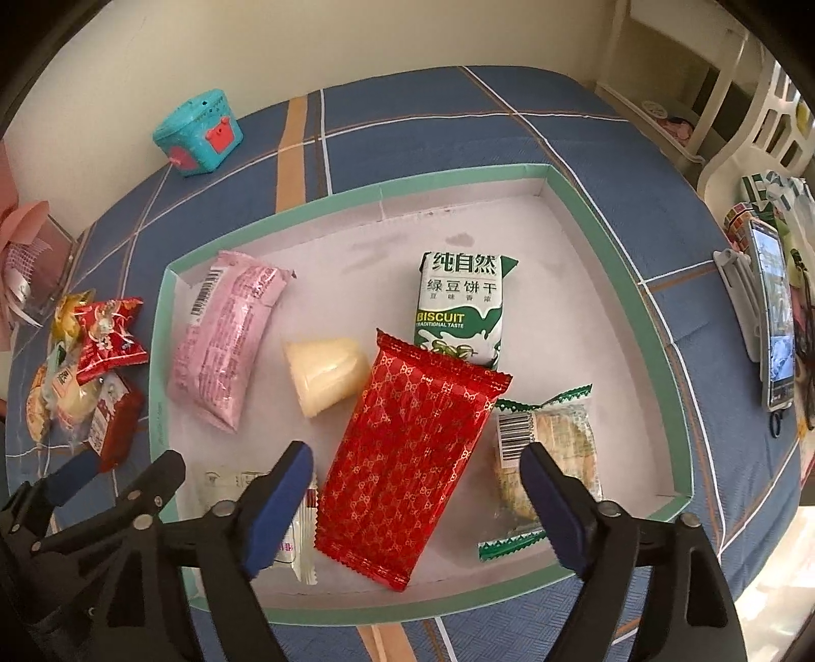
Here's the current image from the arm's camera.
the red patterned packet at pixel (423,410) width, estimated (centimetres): 5.4
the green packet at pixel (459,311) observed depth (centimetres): 14.4
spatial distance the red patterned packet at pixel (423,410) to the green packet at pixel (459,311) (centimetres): 4.9
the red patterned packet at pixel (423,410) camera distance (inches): 5.1
